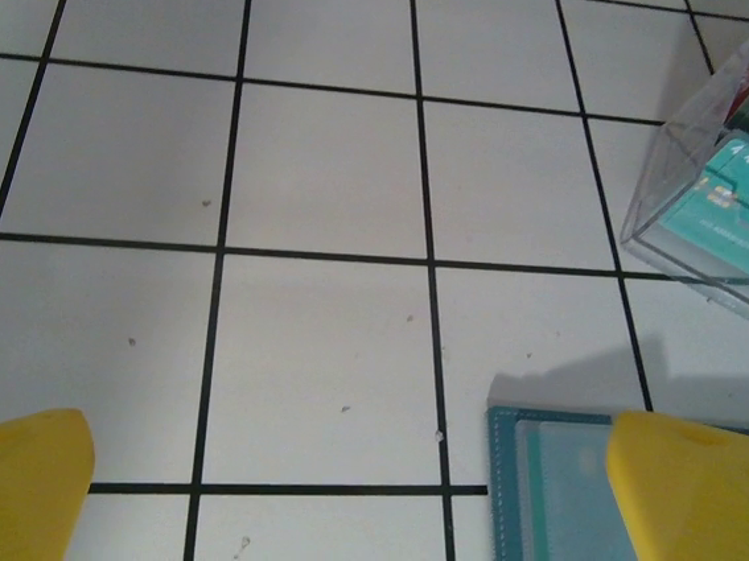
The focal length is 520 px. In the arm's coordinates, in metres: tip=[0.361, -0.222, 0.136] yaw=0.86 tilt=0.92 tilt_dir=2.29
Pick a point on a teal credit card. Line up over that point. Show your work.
Teal credit card: pixel (720, 214)
Where the gripper would land: (289, 468)
Error right in the picture ≈ 0.207 m
Error up in the picture ≈ 0.115 m
Picture right, in the arm's axes = (cos(yaw), sin(yaw)) = (cos(0.86), sin(0.86)) = (0.652, 0.758)
Picture up, in the arm's axes = (-sin(yaw), cos(yaw)) = (-0.758, 0.652)
Move = error right × picture right + error up × picture up = 0.207 × (0.652, 0.758) + 0.115 × (-0.758, 0.652) = (0.048, 0.232) m
Goal = tip + move = (0.361, -0.222) + (0.048, 0.232) = (0.409, 0.010) m
Length of the move = √(0.048² + 0.232²) = 0.237 m
Lined up before moving (within 0.02 m)? 0.237 ≥ 0.02, so no
